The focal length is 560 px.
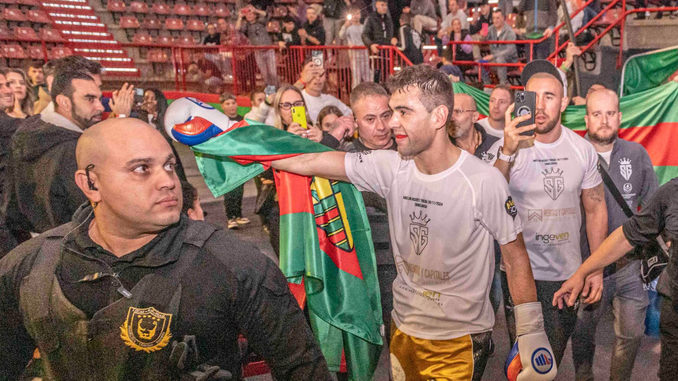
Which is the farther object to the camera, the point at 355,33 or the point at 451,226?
the point at 355,33

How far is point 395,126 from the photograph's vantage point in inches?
109

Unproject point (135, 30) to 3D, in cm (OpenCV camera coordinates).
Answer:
(-694, -548, 1919)

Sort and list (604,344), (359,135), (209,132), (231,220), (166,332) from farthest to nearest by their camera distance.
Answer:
1. (231,220)
2. (604,344)
3. (359,135)
4. (209,132)
5. (166,332)

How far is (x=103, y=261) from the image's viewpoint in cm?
181

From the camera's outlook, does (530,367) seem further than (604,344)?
No

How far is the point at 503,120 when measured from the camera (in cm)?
559

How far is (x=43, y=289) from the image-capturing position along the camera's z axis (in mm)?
1790

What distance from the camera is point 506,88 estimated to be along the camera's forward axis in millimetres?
5723

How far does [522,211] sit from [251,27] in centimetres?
1046

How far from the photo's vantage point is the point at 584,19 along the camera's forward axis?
10.9m

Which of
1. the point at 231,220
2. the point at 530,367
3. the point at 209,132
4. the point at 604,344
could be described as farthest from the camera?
the point at 231,220

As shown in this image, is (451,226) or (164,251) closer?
(164,251)

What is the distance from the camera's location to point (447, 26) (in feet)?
42.1

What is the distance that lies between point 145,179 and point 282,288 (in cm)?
58

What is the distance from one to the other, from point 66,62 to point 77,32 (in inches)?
625

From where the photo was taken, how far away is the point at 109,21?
19203 millimetres

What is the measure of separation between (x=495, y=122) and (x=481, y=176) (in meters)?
3.15

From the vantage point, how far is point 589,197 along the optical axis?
348cm

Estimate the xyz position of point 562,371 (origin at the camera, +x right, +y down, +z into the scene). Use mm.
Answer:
(1704, 1383, 4281)

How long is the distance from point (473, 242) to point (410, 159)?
0.55m

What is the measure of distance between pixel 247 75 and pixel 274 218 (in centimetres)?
971

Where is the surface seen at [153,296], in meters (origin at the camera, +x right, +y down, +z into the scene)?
(-0.58, 0.33, 1.75)
